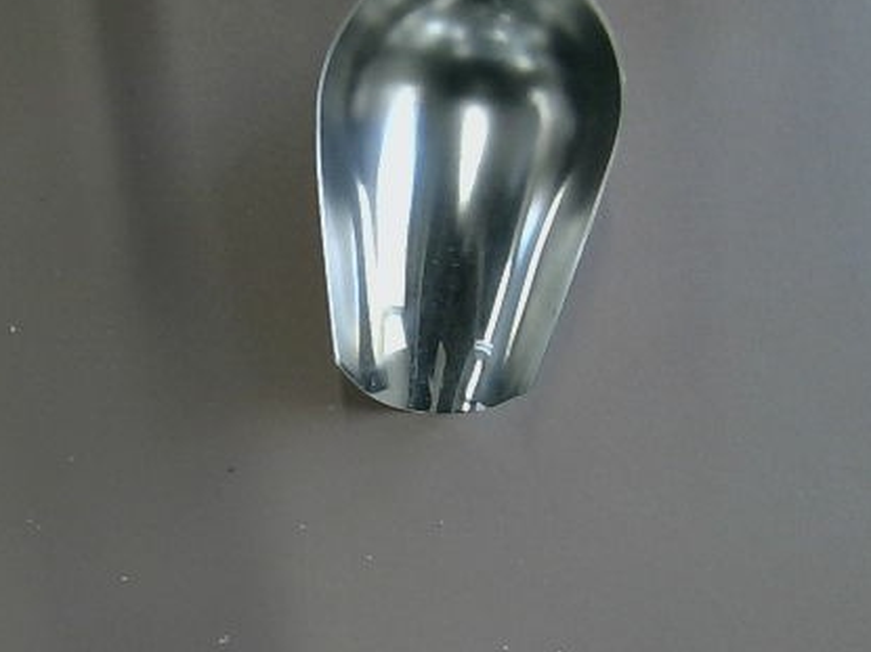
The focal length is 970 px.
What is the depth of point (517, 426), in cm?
34.7
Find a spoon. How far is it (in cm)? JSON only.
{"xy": [471, 84], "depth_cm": 32.0}
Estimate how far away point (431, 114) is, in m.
0.322
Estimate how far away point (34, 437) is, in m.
0.362
